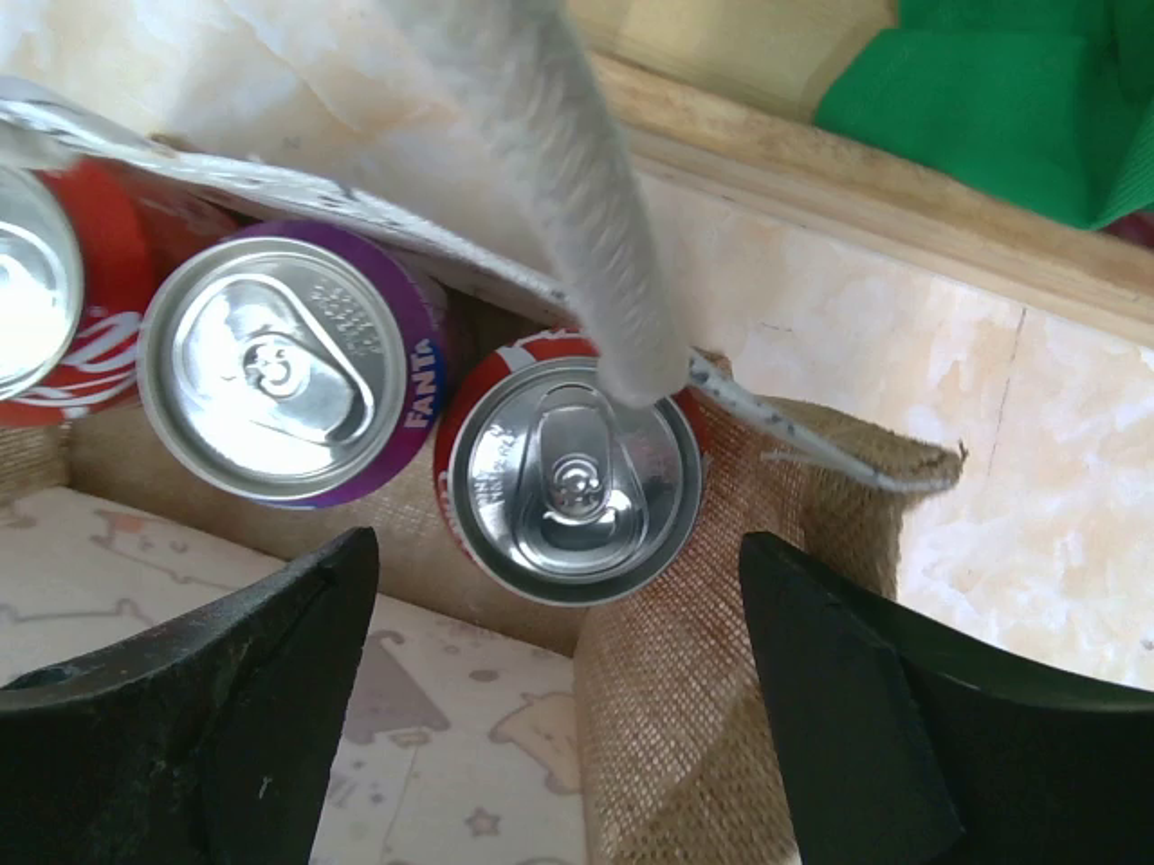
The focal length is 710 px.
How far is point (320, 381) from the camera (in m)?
0.145
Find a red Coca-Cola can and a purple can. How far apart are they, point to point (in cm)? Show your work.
Red Coca-Cola can: pixel (94, 233), depth ≈ 14.2 cm
Purple can: pixel (291, 361), depth ≈ 14.4 cm
Difference across the image ≈ 4.7 cm
Depth difference = 14.4 − 14.2 = 0.2 cm
Total distance = √(difference across the image² + depth difference²) = √(4.7² + 0.2²) = 4.7 cm
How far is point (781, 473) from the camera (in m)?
0.139
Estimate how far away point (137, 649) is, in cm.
8.2
